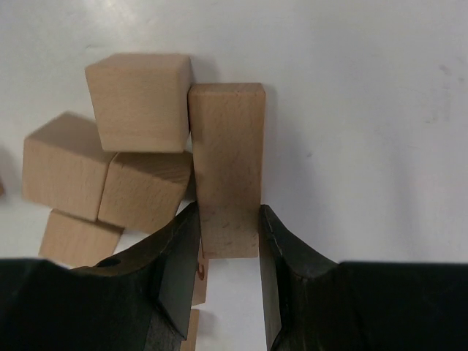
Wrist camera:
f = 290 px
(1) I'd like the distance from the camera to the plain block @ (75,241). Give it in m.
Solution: 0.125 meters
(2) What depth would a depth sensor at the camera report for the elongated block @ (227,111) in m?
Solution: 0.110 meters
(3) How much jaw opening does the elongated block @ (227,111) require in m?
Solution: 0.028 meters
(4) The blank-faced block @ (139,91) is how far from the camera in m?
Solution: 0.094 meters
